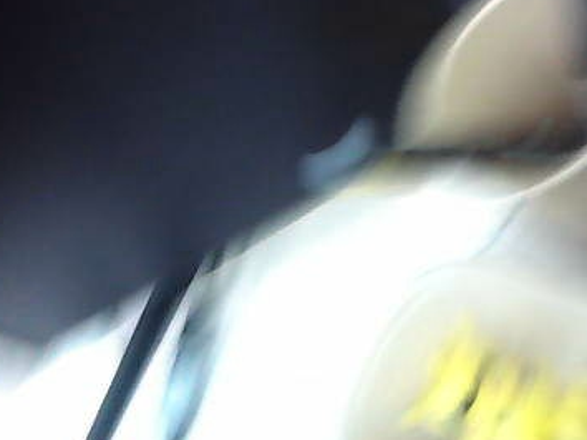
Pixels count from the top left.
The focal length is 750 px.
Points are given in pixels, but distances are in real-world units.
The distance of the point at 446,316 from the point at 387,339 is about 64 mm.
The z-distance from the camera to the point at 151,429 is 446 mm.
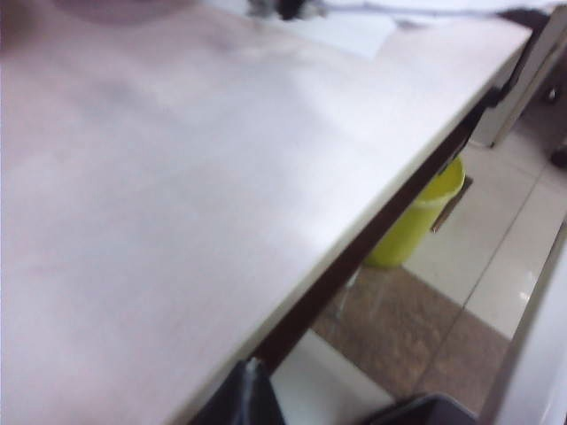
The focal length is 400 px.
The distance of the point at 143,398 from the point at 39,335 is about 50 mm.
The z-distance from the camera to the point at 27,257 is 179 mm.
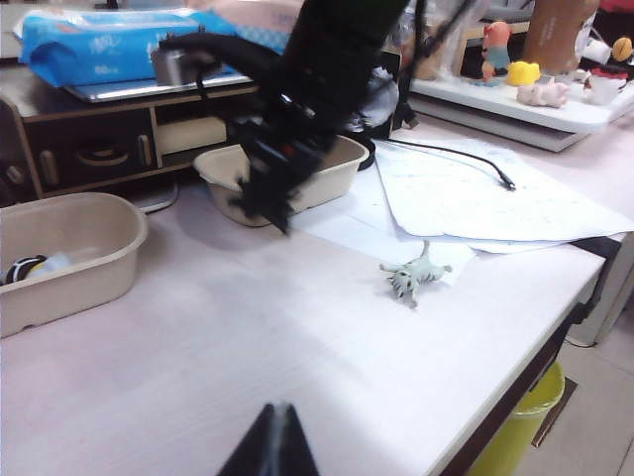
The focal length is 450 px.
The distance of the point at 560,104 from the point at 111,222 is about 614 mm.
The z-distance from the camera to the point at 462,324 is 335 mm.
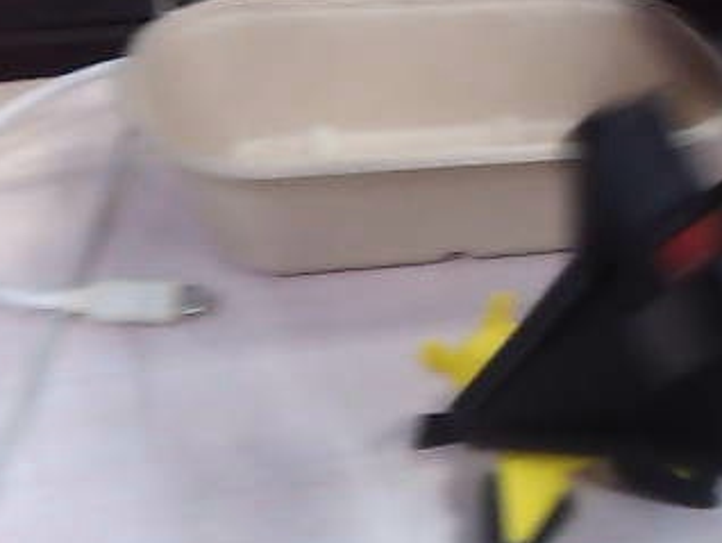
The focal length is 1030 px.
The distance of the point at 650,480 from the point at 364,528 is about 71 mm.
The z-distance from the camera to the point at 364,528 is 241 mm.
